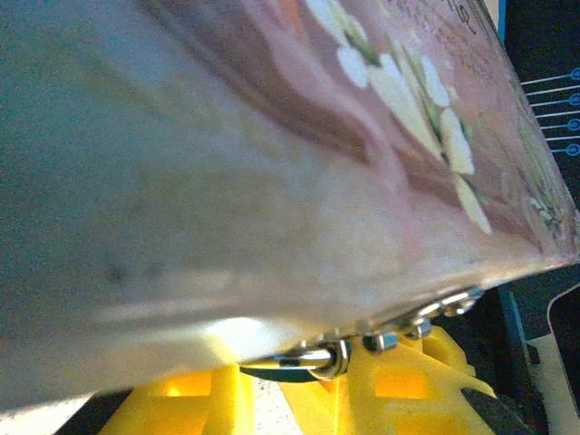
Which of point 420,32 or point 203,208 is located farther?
point 420,32

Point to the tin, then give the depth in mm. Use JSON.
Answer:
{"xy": [227, 181], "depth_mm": 51}

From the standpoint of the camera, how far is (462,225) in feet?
0.27

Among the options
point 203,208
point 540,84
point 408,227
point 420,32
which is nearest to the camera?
point 203,208

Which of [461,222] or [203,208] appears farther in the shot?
[461,222]

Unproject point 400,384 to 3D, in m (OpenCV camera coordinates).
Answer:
(0.021, 0.031, 0.066)

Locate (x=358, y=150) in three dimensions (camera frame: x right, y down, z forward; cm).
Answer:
(1.3, -1.2, 6.6)

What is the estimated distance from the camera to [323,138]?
62 millimetres

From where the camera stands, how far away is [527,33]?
0.55m

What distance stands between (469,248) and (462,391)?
33mm

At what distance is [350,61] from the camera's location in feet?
0.23

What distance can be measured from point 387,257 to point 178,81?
45 mm

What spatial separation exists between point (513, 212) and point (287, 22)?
0.09m

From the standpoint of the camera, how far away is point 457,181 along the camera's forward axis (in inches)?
3.42

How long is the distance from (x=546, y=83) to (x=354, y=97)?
633mm

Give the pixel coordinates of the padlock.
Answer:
(299, 364)

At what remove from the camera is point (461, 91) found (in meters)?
0.11

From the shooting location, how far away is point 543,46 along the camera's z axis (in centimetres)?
53.9

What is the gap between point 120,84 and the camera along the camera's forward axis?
0.148 feet
